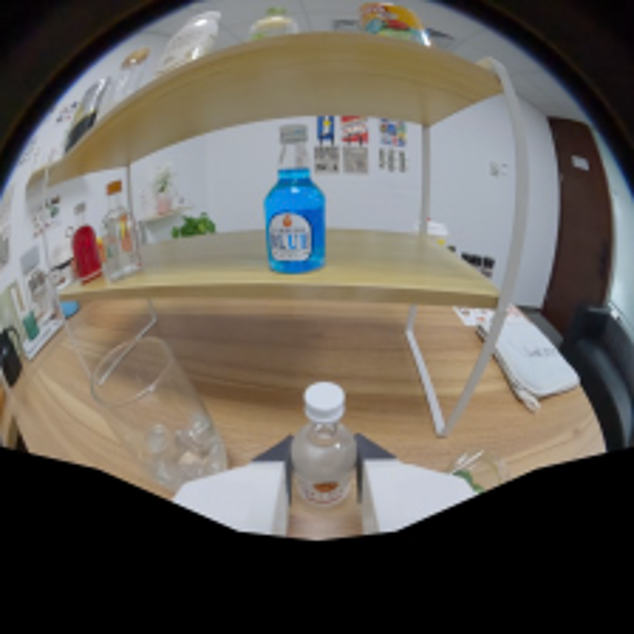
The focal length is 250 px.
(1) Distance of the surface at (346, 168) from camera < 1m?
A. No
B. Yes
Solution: A.
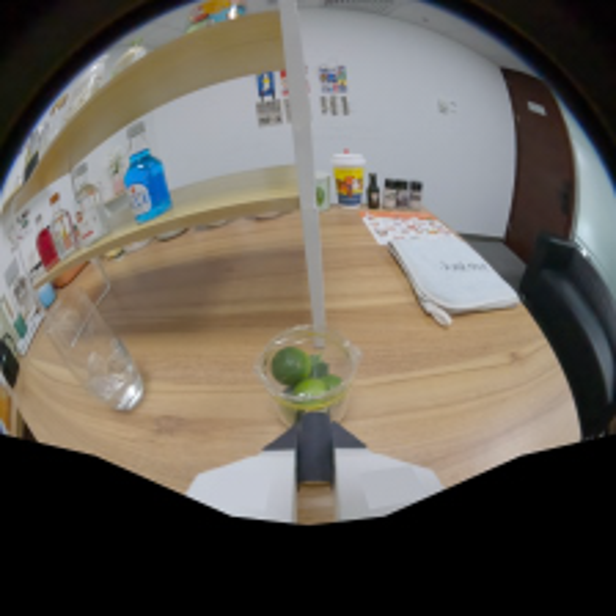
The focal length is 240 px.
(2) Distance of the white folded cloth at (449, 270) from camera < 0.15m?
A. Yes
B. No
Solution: B.
